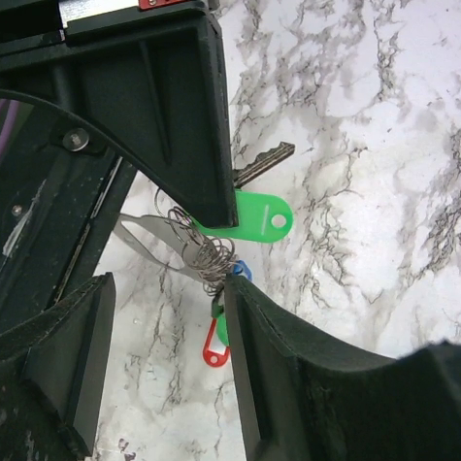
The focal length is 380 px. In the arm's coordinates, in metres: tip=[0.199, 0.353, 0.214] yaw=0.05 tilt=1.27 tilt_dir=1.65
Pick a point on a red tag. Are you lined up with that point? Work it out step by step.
Red tag: at (214, 356)
Going straight down, the gripper lands at: (198, 346)
Error right in the picture ≈ 0.014 m
Error up in the picture ≈ -0.009 m
Picture right, in the arm's axes = (cos(yaw), sin(yaw)) = (cos(0.05), sin(0.05)) = (0.999, 0.050)
Picture up, in the arm's axes = (-sin(yaw), cos(yaw)) = (-0.050, 0.999)
Move = error right × picture right + error up × picture up = 0.014 × (0.999, 0.050) + (-0.009) × (-0.050, 0.999) = (0.014, -0.008) m
Target = tip + move = (0.199, 0.353) + (0.014, -0.008) = (0.213, 0.345) m
Distance to move = √(0.014² + (-0.008)²) = 0.016 m
Lined up (within 0.02 m)? 0.016 < 0.02, so yes
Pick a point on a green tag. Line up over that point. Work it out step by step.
Green tag: at (264, 215)
Going straight down, the gripper lands at: (198, 346)
Error right in the picture ≈ 0.041 m
Error up in the picture ≈ 0.032 m
Picture right, in the arm's axes = (cos(yaw), sin(yaw)) = (cos(0.05), sin(0.05)) = (0.999, 0.050)
Picture up, in the arm's axes = (-sin(yaw), cos(yaw)) = (-0.050, 0.999)
Move = error right × picture right + error up × picture up = 0.041 × (0.999, 0.050) + 0.032 × (-0.050, 0.999) = (0.039, 0.034) m
Target = tip + move = (0.199, 0.353) + (0.039, 0.034) = (0.238, 0.387) m
Distance to move = √(0.039² + 0.034²) = 0.052 m
Lined up before the move (within 0.02 m)? 0.052 ≥ 0.02, so no
